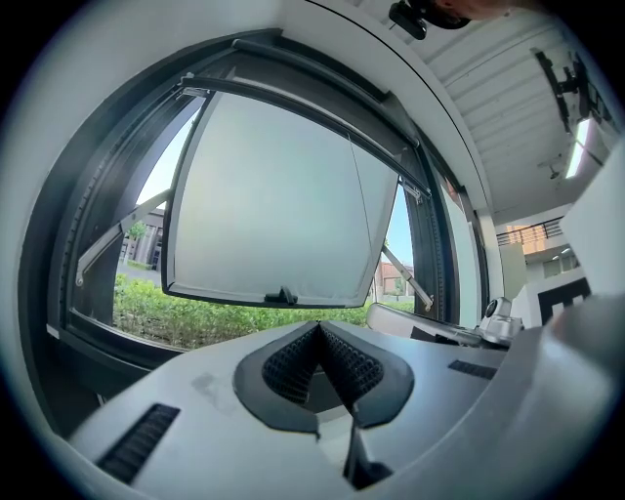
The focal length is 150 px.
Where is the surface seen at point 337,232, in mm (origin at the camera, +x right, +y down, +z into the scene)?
(84, -63, 566)

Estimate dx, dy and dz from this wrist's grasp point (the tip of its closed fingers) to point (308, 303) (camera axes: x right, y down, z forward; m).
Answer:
(-0.037, 0.155, 0.436)

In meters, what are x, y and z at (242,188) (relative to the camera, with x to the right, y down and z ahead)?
(-0.222, -0.183, 0.404)

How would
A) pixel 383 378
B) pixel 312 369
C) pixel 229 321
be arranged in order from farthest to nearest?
pixel 229 321
pixel 312 369
pixel 383 378

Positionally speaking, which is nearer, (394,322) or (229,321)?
(394,322)

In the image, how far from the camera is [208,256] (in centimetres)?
39.8

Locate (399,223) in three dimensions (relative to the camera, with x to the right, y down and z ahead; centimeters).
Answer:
(36.7, -11.3, 58.9)

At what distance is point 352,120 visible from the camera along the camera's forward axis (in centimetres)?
46.6

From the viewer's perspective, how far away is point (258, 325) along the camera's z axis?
39.95 inches

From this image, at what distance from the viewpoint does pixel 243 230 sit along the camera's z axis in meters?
0.430

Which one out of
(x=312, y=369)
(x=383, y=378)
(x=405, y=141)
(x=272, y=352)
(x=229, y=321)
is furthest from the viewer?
(x=229, y=321)

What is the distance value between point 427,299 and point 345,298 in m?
0.335

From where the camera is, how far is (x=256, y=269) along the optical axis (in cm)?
46.5

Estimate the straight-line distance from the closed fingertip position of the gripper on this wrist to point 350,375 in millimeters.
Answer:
47

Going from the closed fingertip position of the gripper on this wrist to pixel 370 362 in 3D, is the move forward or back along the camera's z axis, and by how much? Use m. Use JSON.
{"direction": "back", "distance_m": 0.052}

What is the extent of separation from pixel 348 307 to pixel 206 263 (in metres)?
0.581

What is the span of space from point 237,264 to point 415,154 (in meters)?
0.834

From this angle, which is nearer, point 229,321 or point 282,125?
point 282,125

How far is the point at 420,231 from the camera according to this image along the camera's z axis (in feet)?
1.615

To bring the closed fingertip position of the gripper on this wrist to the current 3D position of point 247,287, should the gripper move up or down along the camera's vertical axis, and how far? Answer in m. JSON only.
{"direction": "down", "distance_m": 0.076}

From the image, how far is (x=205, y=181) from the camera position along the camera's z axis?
1.161 feet

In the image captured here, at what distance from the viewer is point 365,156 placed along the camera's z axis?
555 mm

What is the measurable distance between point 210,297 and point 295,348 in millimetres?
458

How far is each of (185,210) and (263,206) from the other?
0.792ft

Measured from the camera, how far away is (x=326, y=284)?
58.6 cm

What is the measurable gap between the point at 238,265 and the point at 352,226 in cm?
44.7

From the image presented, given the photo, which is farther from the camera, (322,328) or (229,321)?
(229,321)
